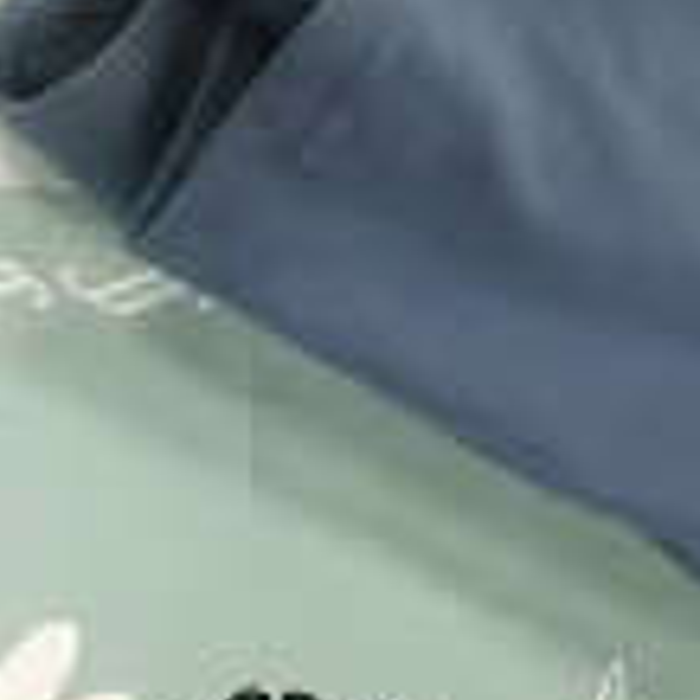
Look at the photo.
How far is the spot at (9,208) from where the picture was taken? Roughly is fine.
Roughly 30 centimetres.
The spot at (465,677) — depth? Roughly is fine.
Approximately 35 centimetres.
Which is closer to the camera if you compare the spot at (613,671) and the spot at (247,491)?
The spot at (247,491), I think.
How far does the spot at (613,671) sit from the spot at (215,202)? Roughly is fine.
roughly 16 centimetres
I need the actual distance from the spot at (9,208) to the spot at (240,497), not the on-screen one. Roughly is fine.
Straight line: 8 centimetres.
